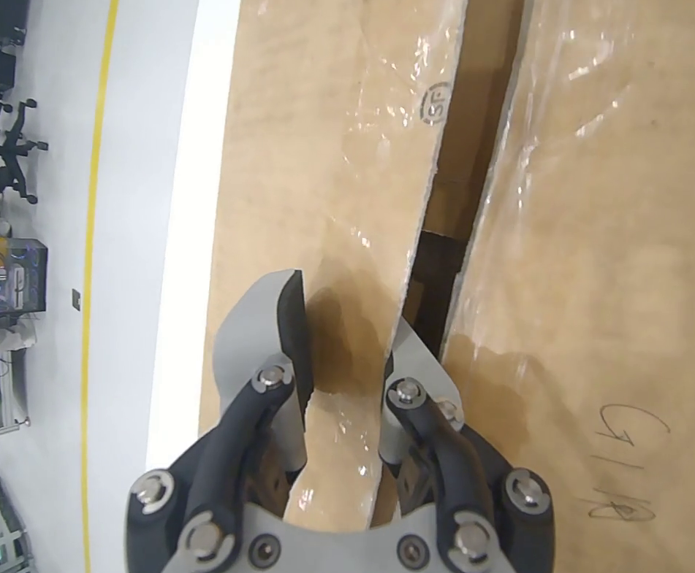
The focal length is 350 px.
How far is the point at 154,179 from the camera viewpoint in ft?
5.134

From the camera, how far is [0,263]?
209.0 cm

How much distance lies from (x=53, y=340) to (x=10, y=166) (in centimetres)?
120.0

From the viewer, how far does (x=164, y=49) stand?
149.3cm

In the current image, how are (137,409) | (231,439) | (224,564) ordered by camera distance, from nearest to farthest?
(224,564), (231,439), (137,409)

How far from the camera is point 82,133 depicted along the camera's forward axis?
1914 millimetres

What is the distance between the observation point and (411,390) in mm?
90

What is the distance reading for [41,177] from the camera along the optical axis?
88.35 inches

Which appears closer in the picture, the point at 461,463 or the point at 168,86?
the point at 461,463

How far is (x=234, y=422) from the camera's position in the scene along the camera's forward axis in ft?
0.259

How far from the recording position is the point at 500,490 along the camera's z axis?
0.070m

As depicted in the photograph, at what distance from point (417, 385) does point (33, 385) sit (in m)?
3.560

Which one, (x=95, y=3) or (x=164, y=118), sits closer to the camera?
(x=164, y=118)

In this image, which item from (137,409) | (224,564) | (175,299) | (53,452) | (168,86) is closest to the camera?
(224,564)

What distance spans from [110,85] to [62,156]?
66.2 centimetres

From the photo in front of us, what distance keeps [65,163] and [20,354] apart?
1.725m

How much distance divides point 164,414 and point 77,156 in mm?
2146

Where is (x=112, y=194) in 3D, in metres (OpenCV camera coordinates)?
(-1.213, -0.476, 1.767)

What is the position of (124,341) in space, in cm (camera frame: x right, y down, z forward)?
(-116.9, 28.5, 177.1)

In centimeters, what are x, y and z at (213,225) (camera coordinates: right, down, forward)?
(-16.5, -7.5, 42.8)

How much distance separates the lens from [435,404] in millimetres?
88

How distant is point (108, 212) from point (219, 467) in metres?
2.156

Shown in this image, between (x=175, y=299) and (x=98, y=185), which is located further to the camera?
(x=98, y=185)
